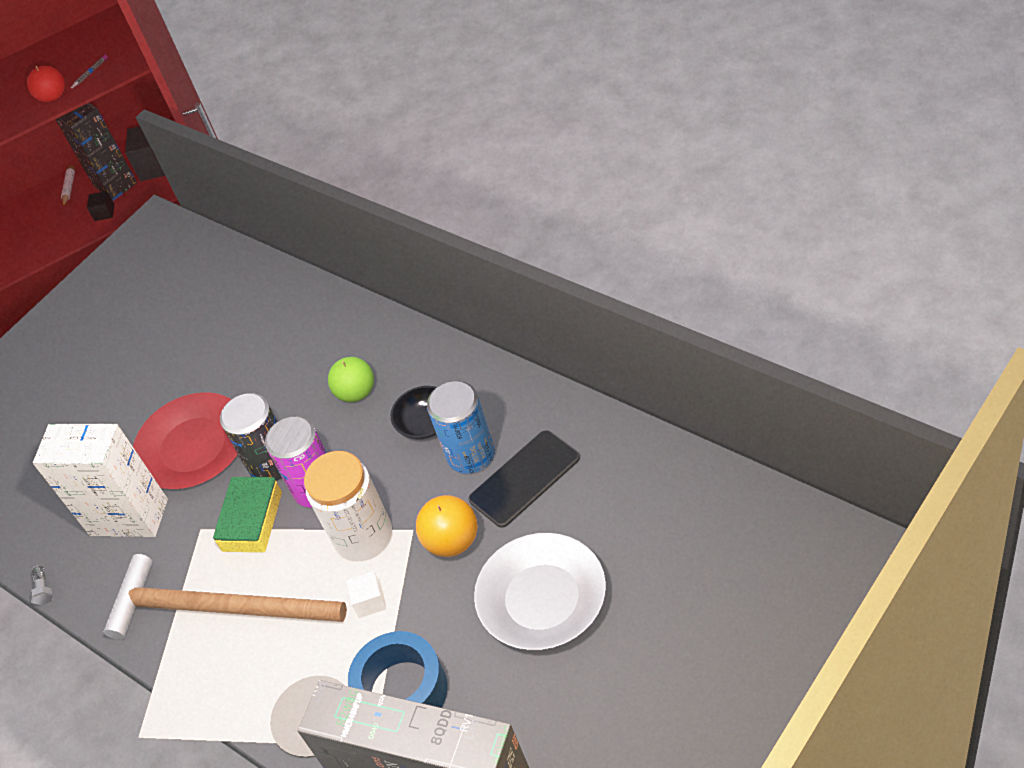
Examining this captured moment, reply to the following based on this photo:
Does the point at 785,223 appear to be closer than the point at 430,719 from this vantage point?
No

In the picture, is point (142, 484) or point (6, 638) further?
point (6, 638)

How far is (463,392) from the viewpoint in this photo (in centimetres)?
174.5

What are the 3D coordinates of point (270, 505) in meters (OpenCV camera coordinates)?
(-0.317, 0.159, 1.811)

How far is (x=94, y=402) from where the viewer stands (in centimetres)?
202.0

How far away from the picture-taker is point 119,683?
2586mm

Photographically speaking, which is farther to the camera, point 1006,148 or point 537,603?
point 1006,148

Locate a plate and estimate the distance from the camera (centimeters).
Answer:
(185, 441), 193.5 centimeters

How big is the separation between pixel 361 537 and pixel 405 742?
346mm

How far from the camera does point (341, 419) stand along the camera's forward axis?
1914 mm

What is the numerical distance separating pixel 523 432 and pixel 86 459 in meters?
0.56

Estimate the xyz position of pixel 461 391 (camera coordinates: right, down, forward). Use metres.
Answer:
(-0.064, 0.009, 1.746)

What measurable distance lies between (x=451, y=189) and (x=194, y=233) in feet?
3.73

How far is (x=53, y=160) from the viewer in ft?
9.96

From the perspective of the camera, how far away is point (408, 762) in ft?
4.70

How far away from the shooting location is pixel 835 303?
2.84 m

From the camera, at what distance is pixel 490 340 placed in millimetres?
2036

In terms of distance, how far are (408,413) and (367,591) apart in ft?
0.97

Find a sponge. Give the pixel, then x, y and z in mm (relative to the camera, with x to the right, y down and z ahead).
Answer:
(247, 514), at (-344, 170, 1796)
